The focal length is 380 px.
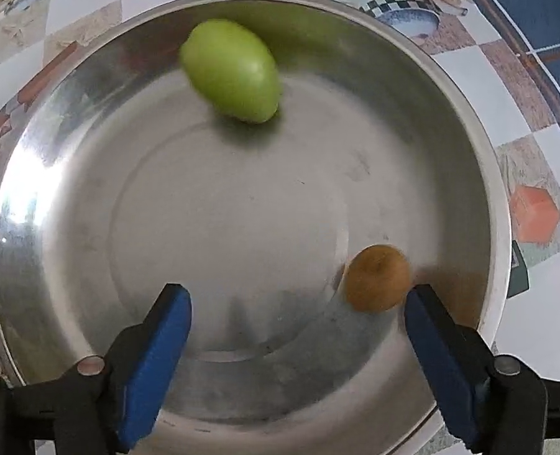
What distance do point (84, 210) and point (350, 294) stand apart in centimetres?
13.8

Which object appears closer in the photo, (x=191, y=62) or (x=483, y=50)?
(x=191, y=62)

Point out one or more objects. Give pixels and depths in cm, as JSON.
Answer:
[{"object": "small brown fruit", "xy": [376, 278], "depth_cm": 14.7}, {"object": "steel bowl", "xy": [484, 163], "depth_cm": 13.2}]

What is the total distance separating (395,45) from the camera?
15.0 cm

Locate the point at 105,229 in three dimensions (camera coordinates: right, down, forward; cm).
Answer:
(-8.8, 0.2, 17.7)

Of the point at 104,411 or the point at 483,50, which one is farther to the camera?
the point at 483,50

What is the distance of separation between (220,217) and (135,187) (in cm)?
4.8

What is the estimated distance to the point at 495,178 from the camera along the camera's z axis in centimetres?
13.0

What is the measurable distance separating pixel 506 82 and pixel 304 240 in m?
0.142

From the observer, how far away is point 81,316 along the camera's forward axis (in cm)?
16.7

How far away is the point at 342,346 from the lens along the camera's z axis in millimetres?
154

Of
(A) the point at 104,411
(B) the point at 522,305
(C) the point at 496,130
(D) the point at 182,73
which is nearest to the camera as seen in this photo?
(A) the point at 104,411

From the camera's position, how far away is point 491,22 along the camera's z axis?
185mm

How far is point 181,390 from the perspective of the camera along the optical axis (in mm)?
156

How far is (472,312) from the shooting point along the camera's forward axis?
0.125 m

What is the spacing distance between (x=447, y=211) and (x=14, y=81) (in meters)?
0.287

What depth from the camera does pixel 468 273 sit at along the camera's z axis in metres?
0.135

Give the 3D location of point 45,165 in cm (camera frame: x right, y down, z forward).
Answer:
(-12.5, -3.0, 17.3)
